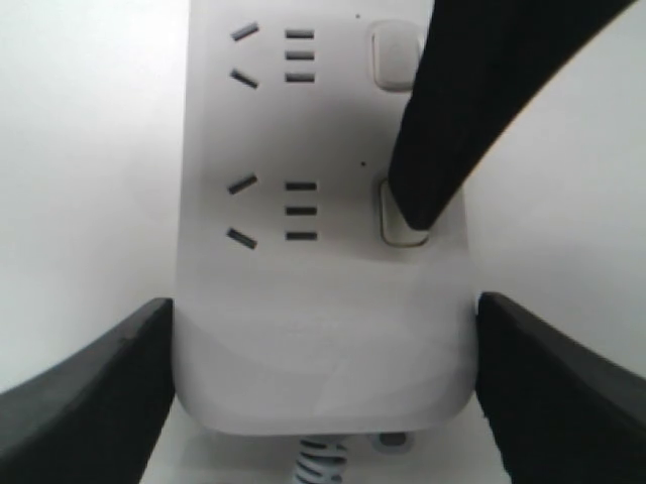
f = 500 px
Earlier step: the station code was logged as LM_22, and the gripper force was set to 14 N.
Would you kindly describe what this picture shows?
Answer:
A white power strip lies on a pale surface between dark gripper parts, with a black finger-like part over one of its switches.
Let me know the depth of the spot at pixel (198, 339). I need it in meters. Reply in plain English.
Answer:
Depth: 0.101 m.
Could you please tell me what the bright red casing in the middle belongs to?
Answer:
The casing in the middle is actually white, not red, and it belongs to a power strip.
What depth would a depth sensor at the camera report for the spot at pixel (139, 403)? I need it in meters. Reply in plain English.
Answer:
Somewhere near 0.100 m.
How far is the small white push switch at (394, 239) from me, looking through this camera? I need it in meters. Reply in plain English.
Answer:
The camera is 0.108 m from the small white push switch at (394, 239).
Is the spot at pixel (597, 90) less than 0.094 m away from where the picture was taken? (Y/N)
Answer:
N
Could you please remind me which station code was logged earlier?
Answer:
LM_22
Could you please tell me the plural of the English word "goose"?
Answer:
Geese
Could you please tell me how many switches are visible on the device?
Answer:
There are two switches visible.
